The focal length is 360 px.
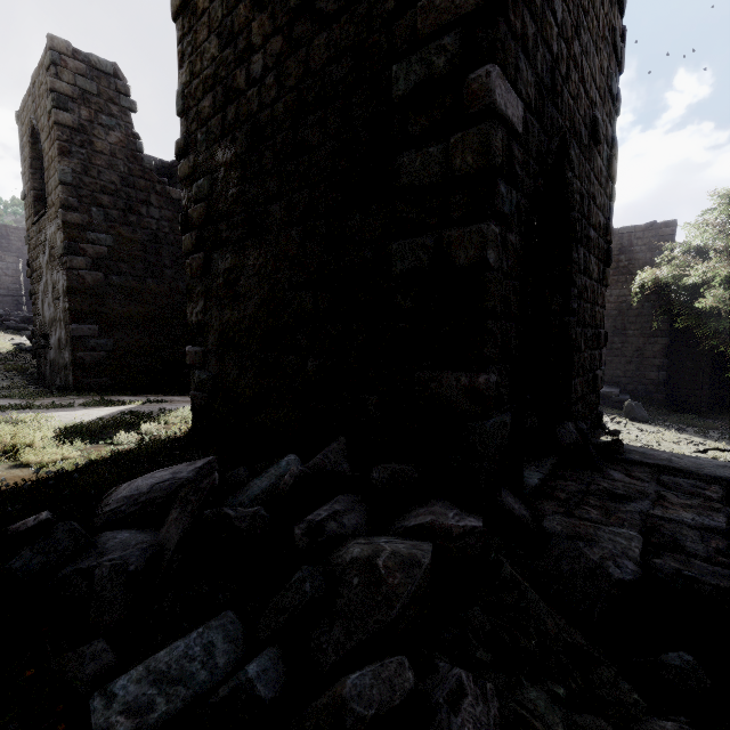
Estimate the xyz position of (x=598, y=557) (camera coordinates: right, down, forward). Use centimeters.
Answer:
(182, 150, 284)

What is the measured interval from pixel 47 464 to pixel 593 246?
8.89 meters

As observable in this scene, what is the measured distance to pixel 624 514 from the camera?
142 inches

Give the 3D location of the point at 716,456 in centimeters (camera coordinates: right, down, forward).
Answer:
(1041, 272, 1080)

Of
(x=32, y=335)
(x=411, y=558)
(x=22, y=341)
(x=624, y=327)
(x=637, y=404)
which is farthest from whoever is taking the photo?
(x=624, y=327)

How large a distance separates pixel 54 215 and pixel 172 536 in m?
13.5

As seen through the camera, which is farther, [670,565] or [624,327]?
[624,327]

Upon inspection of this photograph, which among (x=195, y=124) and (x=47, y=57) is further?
(x=47, y=57)

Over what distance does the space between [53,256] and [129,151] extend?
429 cm

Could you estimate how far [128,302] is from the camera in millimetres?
12375

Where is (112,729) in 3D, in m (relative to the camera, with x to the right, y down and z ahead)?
(-1.22, 1.76, 1.77)

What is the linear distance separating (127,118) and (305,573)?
15.5 metres

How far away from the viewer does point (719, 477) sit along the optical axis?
448 centimetres

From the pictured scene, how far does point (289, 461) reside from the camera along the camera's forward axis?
12.3ft

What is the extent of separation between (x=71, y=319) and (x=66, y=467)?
28.8 feet

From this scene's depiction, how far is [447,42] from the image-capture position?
3.15 metres

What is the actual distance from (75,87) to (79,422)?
11024mm

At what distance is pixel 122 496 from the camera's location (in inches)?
139

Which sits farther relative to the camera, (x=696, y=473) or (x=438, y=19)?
(x=696, y=473)

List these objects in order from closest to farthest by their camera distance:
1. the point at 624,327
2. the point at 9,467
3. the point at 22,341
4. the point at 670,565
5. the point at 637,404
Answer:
the point at 670,565
the point at 9,467
the point at 637,404
the point at 22,341
the point at 624,327

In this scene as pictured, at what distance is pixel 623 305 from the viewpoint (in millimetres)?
22359

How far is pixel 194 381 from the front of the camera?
6996 mm

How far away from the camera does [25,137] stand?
532 inches
